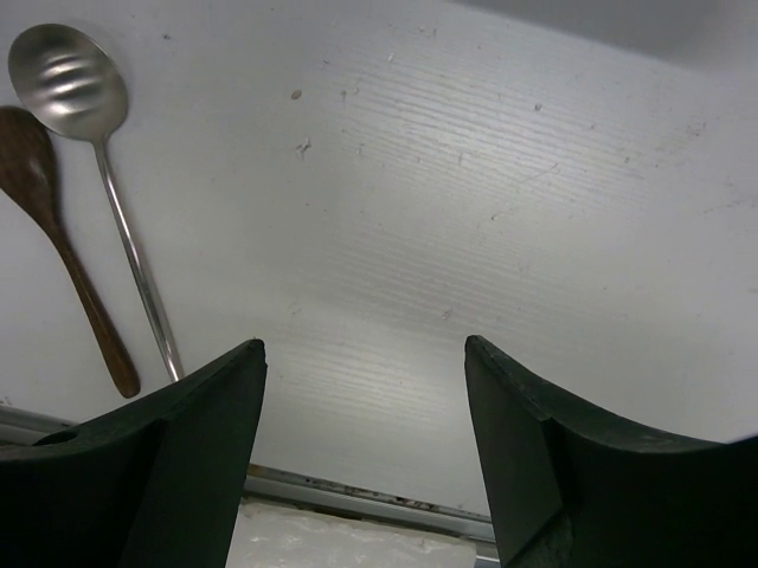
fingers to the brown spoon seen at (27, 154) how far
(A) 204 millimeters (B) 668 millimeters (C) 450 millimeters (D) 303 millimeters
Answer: (A)
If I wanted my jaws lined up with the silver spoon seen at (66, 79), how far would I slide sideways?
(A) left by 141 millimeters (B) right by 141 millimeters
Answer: (A)
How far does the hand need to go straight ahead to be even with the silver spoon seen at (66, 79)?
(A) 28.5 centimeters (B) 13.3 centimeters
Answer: (B)
